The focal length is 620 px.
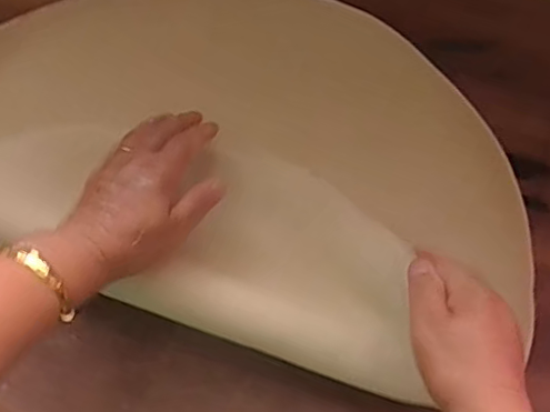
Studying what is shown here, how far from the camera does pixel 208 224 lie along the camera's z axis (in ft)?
1.516

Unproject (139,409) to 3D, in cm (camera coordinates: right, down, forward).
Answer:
(-10.2, 15.3, 45.1)

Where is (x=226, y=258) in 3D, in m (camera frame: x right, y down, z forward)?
(-0.037, 0.039, 0.456)

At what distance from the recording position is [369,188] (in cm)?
48.9

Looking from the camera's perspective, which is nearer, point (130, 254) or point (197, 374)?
point (130, 254)

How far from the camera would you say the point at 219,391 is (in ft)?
1.507

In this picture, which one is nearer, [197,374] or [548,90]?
[197,374]

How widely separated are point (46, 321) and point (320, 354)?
20.1 centimetres

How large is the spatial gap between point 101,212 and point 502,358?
255 millimetres

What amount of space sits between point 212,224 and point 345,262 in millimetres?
105

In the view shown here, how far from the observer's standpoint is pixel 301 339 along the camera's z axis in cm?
45.2

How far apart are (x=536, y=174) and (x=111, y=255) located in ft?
1.148

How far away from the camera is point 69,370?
45.1 centimetres

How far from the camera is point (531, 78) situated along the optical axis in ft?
1.811

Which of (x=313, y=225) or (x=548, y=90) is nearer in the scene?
(x=313, y=225)

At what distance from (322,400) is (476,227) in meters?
0.174

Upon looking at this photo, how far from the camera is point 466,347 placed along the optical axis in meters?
0.355

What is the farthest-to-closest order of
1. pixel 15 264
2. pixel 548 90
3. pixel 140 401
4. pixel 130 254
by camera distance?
pixel 548 90, pixel 140 401, pixel 130 254, pixel 15 264

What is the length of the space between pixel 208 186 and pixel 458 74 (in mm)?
256

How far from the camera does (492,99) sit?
547 mm

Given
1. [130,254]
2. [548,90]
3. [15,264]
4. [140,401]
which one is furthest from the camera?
[548,90]

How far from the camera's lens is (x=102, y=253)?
1.233ft

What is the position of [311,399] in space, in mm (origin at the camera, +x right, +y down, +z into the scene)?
(27, 148, 465)
